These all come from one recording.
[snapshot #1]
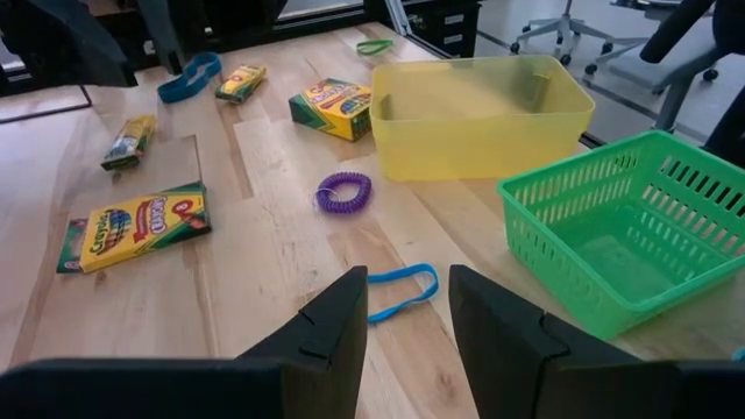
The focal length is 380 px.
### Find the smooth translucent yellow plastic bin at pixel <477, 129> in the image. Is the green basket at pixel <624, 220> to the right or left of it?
right

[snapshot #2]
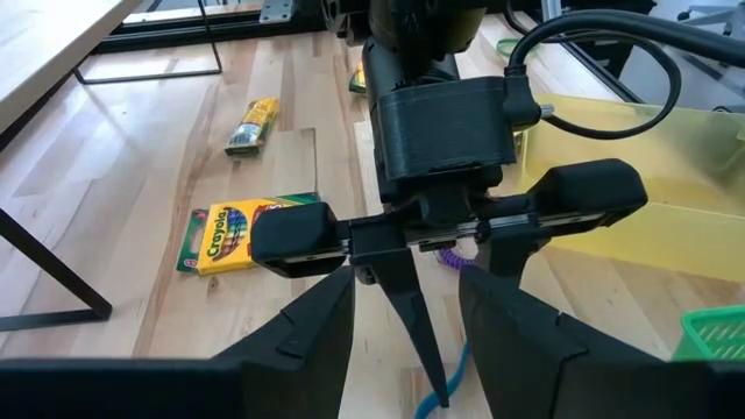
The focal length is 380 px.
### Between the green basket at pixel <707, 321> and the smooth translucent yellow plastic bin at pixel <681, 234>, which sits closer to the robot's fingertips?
green basket

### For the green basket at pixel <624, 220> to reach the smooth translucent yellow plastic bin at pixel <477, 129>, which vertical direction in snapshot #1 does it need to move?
up

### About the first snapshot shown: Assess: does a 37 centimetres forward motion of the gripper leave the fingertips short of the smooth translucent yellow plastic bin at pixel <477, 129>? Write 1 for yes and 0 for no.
0

